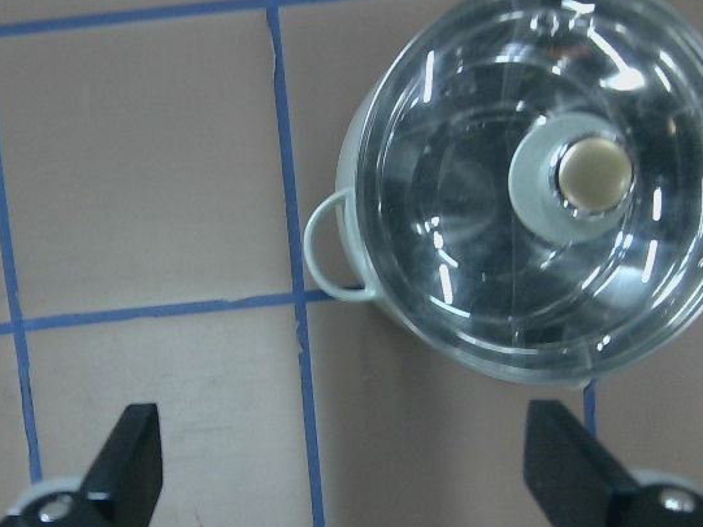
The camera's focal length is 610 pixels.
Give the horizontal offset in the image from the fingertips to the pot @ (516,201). Right: 10.6 cm
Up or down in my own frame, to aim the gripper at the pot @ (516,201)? Up
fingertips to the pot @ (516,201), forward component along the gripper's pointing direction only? 19.4 cm
